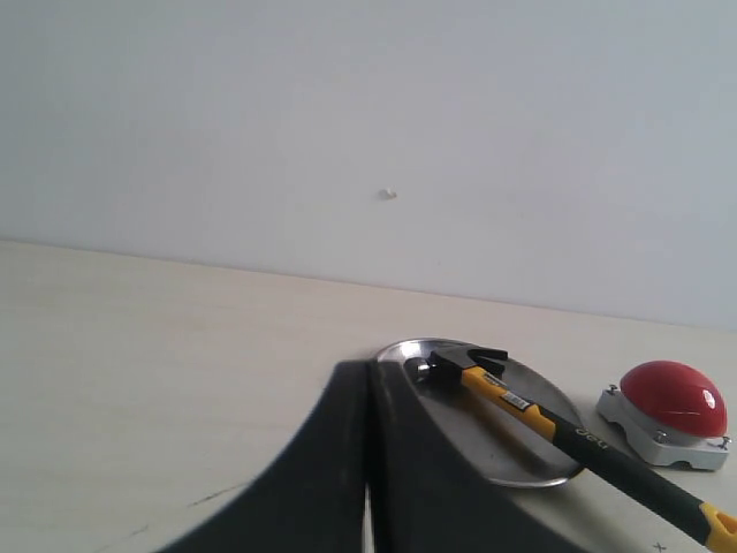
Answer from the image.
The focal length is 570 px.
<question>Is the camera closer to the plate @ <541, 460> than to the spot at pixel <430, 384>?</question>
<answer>Yes.</answer>
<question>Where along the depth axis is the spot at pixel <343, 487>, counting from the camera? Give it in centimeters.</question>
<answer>7.2 centimeters.</answer>
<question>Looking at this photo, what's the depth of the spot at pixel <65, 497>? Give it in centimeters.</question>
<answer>34.5 centimeters.</answer>
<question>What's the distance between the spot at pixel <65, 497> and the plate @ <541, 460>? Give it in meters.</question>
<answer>0.348 meters.</answer>
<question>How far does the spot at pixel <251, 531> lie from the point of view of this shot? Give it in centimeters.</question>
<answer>6.1 centimeters.</answer>
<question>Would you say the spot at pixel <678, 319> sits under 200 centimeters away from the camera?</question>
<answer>Yes.</answer>
